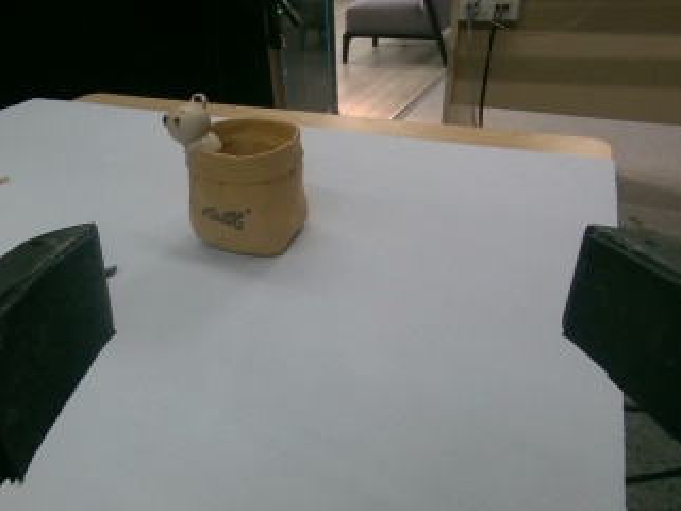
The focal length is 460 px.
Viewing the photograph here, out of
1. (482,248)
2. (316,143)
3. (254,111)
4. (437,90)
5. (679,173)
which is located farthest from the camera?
(437,90)

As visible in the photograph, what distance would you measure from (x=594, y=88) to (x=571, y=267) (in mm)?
1340

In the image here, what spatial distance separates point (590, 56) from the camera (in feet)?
4.425

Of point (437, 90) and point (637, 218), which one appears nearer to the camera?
point (637, 218)

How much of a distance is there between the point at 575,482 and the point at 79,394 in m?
0.229

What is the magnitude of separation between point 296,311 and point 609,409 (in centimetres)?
16.0

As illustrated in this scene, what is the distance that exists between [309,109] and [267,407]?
1993 millimetres

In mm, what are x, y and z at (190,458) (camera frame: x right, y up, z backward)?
(-65, -88, -196)

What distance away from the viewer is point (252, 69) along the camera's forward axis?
1586 mm

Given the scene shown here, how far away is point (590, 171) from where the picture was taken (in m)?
0.398

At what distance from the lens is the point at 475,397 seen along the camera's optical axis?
217mm

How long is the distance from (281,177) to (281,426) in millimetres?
155

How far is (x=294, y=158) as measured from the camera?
11.79 inches

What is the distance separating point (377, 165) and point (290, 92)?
152.2 cm

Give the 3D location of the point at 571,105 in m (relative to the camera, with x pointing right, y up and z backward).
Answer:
(0.695, 0.454, -1.438)

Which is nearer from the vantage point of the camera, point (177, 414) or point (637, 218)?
point (177, 414)

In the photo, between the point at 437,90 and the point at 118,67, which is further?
the point at 437,90

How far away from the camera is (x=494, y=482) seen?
18.3 centimetres

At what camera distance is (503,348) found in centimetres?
24.1

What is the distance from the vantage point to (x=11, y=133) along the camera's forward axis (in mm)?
575

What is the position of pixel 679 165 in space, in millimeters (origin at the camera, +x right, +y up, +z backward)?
(1282, 343, -1826)

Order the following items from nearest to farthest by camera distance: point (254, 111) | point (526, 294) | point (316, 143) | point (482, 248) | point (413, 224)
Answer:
1. point (526, 294)
2. point (482, 248)
3. point (413, 224)
4. point (316, 143)
5. point (254, 111)

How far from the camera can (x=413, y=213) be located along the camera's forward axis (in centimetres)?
35.9
